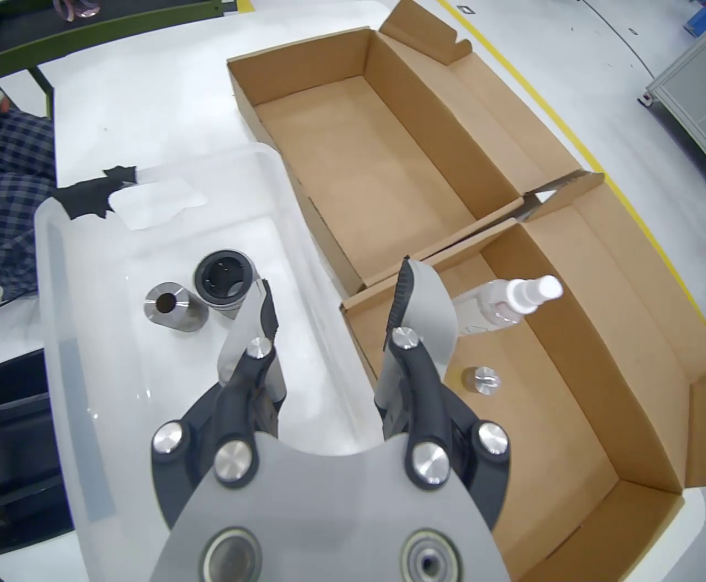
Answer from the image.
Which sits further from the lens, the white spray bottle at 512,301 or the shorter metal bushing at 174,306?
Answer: shorter metal bushing
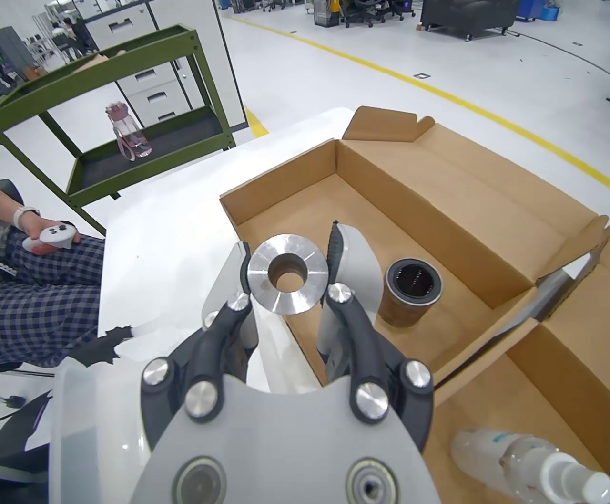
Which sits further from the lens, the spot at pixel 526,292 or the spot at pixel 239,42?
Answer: spot at pixel 239,42
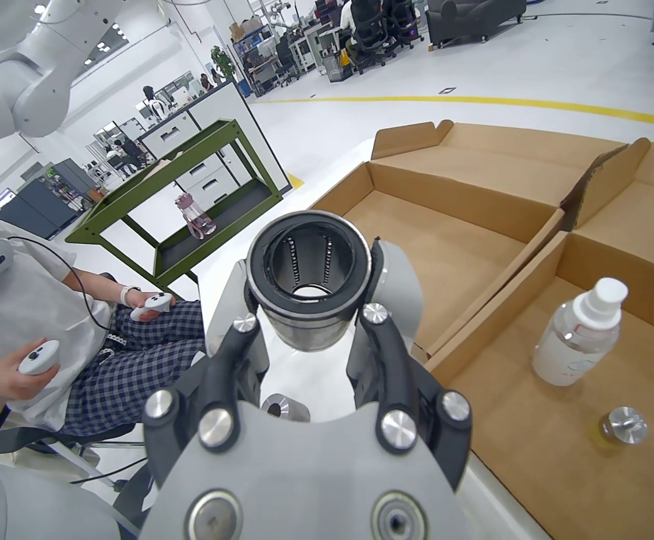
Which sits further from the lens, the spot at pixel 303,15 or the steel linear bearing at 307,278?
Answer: spot at pixel 303,15
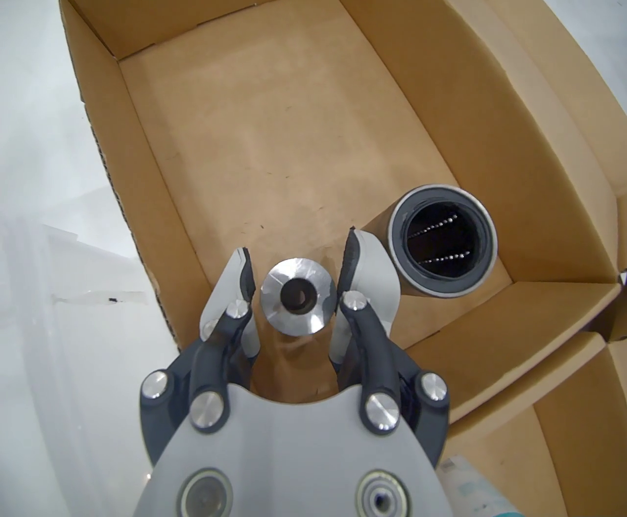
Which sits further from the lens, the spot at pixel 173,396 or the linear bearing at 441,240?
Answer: linear bearing at 441,240
